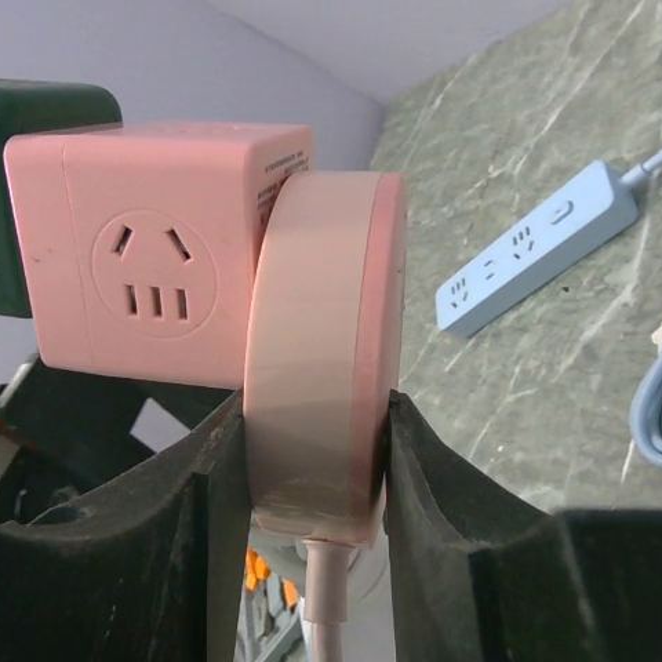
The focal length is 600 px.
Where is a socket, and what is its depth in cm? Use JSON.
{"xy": [588, 213], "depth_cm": 38.0}
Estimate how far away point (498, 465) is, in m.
0.418
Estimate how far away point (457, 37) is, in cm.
63.1
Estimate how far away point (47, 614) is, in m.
0.050
